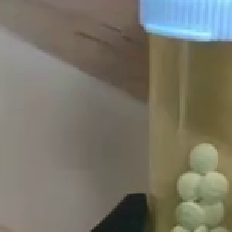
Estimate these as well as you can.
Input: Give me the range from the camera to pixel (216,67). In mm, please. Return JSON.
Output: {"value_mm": 82}
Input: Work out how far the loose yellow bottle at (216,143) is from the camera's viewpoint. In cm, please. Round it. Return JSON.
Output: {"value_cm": 9}
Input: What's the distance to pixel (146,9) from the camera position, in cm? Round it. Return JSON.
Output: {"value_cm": 8}
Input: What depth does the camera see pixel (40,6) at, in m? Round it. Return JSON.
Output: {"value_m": 0.10}
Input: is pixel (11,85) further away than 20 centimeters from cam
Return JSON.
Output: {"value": false}
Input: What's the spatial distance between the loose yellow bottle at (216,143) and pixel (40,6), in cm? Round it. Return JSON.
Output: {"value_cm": 5}
